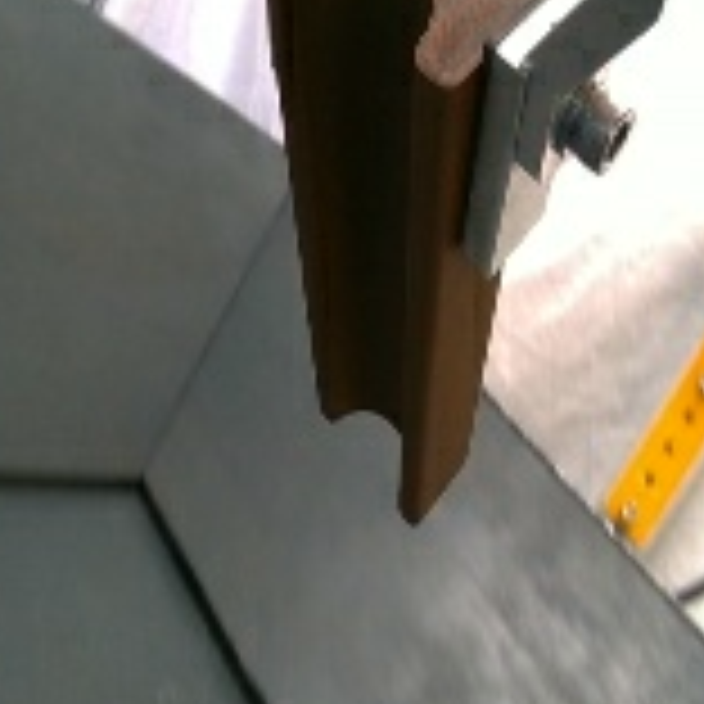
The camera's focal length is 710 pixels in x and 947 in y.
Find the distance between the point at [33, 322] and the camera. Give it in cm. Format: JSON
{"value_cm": 36.7}
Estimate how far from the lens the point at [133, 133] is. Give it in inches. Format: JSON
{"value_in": 16.9}
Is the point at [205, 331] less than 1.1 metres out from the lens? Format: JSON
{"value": true}
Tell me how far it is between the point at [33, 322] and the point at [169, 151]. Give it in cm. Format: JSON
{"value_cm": 13.1}
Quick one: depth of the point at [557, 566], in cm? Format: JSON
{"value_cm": 40.8}
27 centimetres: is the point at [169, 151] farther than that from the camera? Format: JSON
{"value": true}
